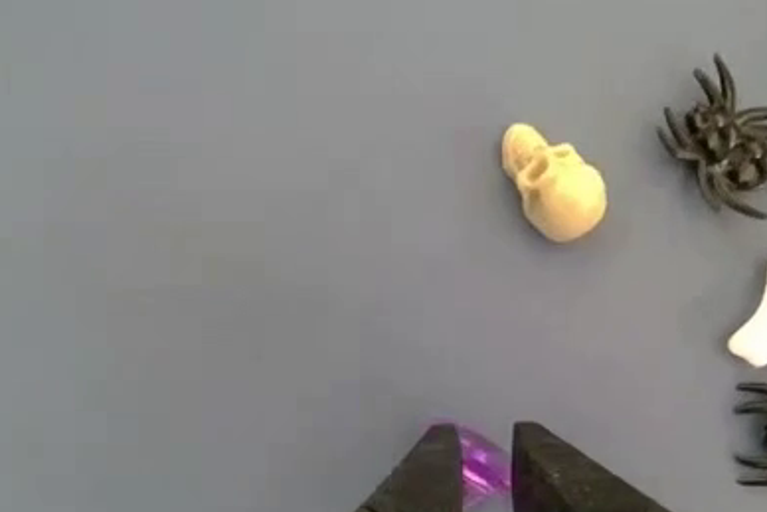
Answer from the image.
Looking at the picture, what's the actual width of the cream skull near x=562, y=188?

1.4 cm

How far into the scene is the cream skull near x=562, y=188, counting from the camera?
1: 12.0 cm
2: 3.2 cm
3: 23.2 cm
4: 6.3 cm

1

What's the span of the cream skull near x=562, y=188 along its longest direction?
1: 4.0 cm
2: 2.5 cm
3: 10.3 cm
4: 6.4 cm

2

